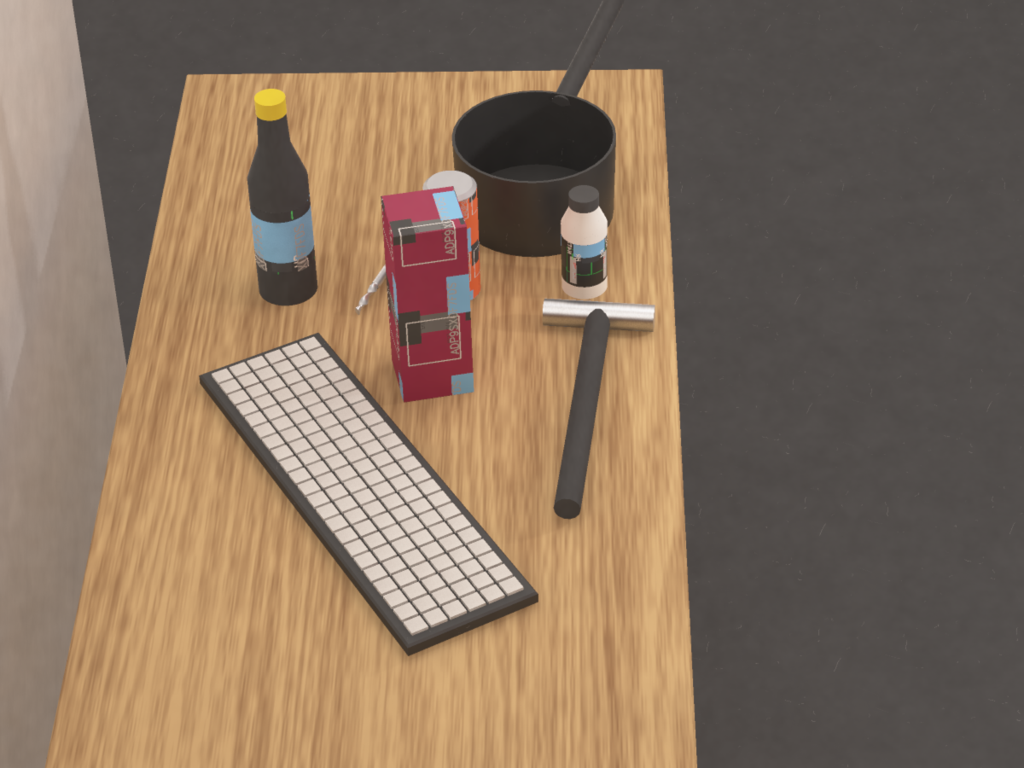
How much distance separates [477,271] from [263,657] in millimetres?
537

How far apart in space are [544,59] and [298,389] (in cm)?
197.5

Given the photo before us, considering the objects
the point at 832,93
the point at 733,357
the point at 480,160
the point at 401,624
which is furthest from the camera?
the point at 832,93

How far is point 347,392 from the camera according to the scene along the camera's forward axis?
2.539 m

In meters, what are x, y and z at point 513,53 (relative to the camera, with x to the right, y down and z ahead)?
(0.002, -0.555, 4.442)

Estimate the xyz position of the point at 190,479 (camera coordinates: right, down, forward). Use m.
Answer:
(-0.300, 0.089, 2.474)

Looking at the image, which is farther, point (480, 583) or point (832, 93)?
point (832, 93)

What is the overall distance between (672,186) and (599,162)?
1.452 metres

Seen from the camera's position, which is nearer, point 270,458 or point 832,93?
point 270,458

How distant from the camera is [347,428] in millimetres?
2498

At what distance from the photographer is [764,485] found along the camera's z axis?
11.762 feet

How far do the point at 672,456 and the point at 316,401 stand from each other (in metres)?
0.345

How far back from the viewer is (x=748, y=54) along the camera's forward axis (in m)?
4.422

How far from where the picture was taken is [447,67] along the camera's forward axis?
4.412 metres

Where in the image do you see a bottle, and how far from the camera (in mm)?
[280,208], 2599 mm

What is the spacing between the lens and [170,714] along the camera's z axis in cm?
224.1

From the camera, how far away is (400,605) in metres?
2.316

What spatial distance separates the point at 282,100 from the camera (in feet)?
8.357
